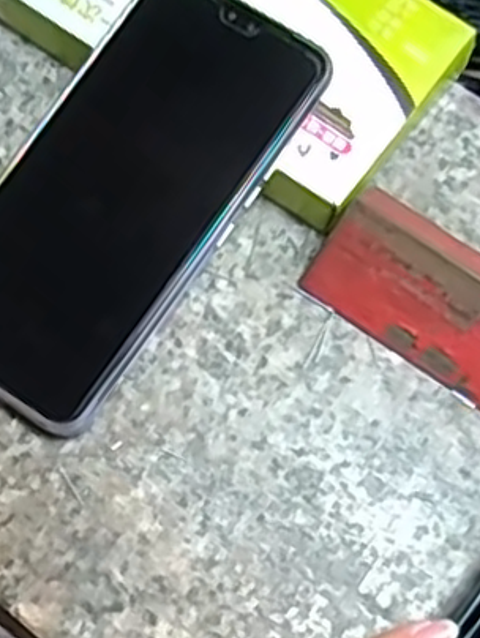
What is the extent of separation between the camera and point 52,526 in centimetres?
29.2

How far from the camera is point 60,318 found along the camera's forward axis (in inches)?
12.09

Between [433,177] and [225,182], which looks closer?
[225,182]

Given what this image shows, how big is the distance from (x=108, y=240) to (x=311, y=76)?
3.44 inches

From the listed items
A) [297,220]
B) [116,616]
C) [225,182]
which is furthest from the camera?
[297,220]

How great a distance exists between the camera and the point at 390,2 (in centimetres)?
36.0

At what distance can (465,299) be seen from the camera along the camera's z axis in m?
0.32

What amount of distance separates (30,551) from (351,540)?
0.10m

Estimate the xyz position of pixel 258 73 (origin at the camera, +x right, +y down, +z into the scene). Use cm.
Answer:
(0.5, -8.2, 32.9)

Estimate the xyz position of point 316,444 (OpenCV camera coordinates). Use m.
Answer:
(0.026, 0.042, 0.314)

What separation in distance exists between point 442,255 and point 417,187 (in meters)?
0.05

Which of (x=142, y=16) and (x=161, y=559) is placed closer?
(x=161, y=559)

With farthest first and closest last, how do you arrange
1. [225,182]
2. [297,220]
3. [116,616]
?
[297,220]
[225,182]
[116,616]

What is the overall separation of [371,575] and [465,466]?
0.164ft

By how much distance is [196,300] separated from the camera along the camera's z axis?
1.085ft

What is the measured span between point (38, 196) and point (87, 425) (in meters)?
0.08

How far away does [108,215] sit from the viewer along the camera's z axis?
31.8 cm

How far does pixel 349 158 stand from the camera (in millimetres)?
334

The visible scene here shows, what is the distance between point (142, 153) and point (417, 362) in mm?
118

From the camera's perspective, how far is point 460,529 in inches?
12.10

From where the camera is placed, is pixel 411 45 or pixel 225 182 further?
pixel 411 45

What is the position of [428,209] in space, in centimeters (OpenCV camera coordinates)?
(6.8, -3.9, 35.7)

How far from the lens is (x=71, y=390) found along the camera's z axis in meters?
0.30
